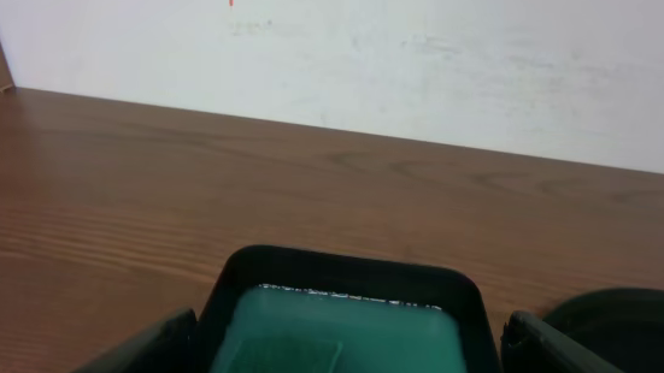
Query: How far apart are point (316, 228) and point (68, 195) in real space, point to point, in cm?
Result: 26.3cm
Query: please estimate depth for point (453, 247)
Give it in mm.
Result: 391mm
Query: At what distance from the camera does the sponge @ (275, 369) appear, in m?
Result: 0.247m
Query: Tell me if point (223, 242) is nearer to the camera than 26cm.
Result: nope
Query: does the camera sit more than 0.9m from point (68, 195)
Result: nope
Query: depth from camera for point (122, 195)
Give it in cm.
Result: 42.7cm
